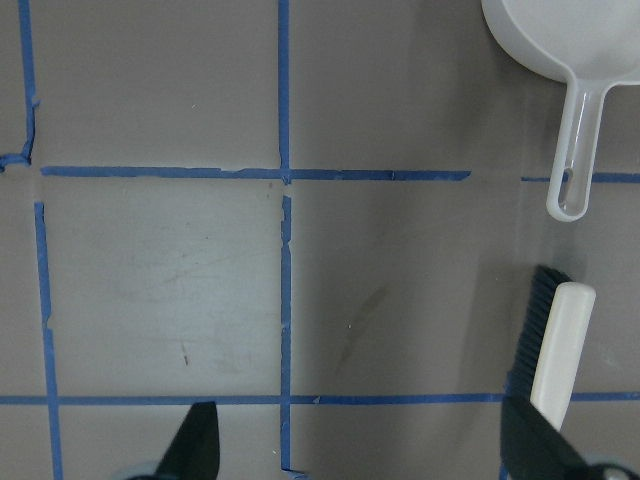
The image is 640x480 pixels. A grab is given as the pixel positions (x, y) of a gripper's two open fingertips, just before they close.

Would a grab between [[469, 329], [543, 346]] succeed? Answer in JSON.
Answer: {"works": false, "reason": "finger_hits_object"}

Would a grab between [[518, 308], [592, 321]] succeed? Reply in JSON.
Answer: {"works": true}

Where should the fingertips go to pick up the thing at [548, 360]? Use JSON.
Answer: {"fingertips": [[509, 332], [585, 356]]}

